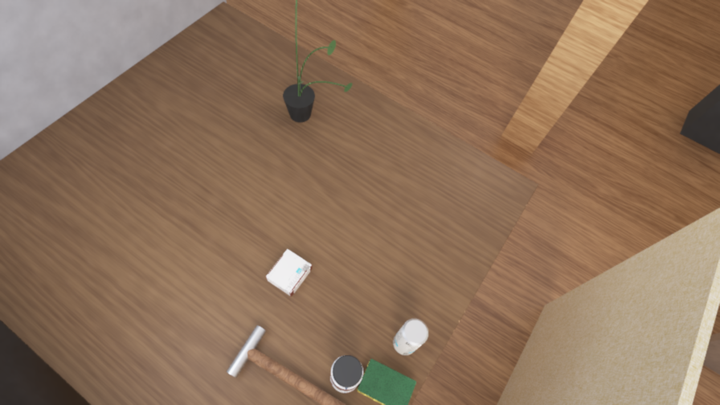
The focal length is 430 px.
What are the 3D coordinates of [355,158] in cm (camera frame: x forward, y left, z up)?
(119.4, 1.2, 12.3)

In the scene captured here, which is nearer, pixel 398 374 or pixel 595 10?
pixel 398 374

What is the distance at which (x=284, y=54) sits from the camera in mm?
1360

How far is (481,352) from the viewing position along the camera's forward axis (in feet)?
5.166

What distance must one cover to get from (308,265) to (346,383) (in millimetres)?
293

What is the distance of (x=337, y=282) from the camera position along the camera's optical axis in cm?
102.3

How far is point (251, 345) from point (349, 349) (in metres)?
0.214

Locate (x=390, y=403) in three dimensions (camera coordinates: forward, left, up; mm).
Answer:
(880, -64, -416)

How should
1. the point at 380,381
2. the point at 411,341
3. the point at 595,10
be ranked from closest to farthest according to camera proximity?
the point at 411,341 < the point at 380,381 < the point at 595,10

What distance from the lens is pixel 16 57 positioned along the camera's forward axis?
3.295ft

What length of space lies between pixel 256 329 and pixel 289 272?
143mm

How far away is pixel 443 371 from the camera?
1.533m

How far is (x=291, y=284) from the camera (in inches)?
38.72

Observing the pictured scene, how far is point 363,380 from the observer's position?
35.30 inches

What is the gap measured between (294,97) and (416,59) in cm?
126.9

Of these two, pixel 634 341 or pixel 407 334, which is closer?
pixel 407 334

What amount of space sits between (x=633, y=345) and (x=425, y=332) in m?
0.470

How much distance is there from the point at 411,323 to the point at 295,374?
0.898ft

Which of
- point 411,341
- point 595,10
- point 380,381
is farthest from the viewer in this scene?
point 595,10

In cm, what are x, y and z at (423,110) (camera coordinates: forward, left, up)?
(209.7, -31.4, 45.3)

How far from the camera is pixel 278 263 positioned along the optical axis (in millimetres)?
1004

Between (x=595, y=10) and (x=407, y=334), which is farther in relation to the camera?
(x=595, y=10)

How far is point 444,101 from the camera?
2134 millimetres
